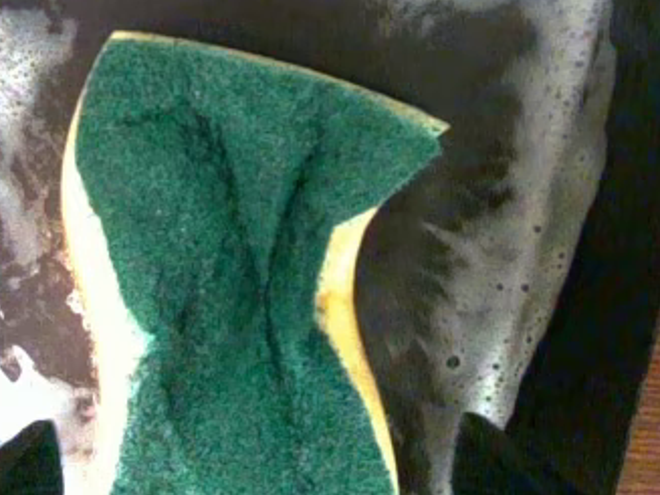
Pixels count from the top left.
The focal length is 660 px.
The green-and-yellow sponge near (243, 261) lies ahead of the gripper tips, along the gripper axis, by 2.6 cm.
